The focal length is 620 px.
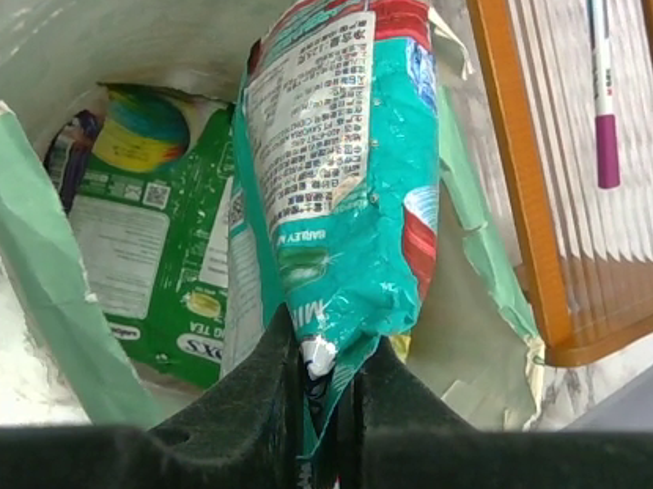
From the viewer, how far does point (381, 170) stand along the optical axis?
0.400 feet

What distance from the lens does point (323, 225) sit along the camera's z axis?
0.121m

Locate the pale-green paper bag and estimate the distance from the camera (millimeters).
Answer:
(134, 2), 234 millimeters

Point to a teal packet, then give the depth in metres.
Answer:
(339, 159), 0.127 metres

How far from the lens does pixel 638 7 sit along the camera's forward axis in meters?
0.356

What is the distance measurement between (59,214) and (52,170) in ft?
0.708

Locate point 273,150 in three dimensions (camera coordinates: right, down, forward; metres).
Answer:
(-0.012, -0.022, 0.142)

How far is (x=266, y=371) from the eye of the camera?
0.100 metres

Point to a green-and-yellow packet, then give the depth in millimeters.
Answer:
(142, 246), 328 millimeters

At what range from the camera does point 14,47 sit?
198mm

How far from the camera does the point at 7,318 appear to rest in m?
0.388

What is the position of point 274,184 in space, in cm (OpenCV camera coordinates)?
(-1.1, -1.3, 13.5)

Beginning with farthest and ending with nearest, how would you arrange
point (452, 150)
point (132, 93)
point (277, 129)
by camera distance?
point (132, 93) → point (452, 150) → point (277, 129)

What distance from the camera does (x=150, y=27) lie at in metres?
0.269

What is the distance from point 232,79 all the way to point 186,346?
14.5 cm

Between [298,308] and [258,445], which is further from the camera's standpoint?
[298,308]

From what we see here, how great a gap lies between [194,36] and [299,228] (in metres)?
0.199

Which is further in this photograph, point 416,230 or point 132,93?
point 132,93

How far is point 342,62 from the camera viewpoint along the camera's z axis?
143 mm

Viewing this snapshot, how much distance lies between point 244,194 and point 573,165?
433mm
